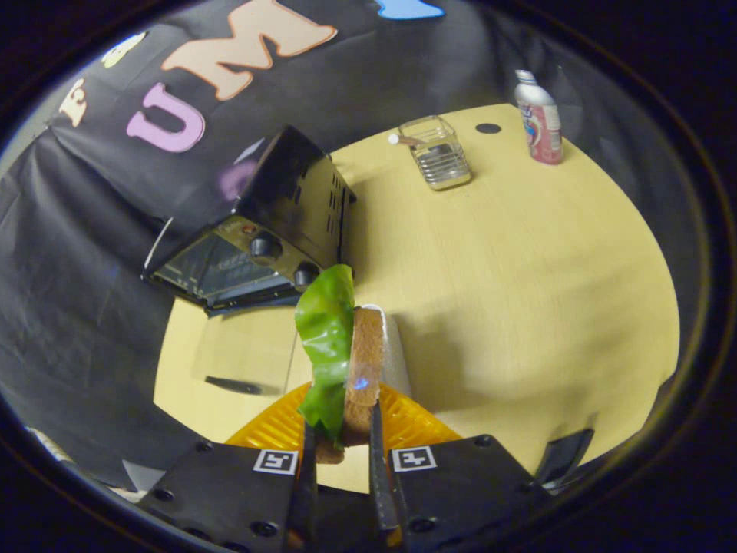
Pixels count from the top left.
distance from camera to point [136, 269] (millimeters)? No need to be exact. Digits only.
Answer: 724
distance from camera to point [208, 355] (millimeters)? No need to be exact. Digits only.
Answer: 400
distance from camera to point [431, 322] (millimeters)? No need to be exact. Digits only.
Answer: 276
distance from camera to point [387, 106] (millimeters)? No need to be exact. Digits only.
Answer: 478
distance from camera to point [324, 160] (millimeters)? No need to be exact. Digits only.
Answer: 371
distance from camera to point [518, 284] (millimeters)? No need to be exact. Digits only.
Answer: 253
